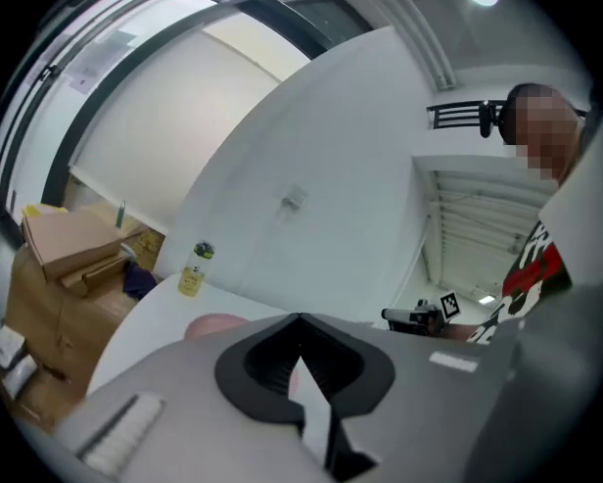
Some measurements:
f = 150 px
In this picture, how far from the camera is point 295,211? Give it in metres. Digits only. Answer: 0.671
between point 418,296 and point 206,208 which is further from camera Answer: point 418,296
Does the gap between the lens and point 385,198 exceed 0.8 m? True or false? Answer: True.
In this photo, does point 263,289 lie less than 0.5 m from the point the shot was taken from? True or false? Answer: False.
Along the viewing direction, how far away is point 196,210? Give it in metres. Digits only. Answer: 0.445
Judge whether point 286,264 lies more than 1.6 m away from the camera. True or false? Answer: False.
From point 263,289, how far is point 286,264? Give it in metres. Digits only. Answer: 0.165
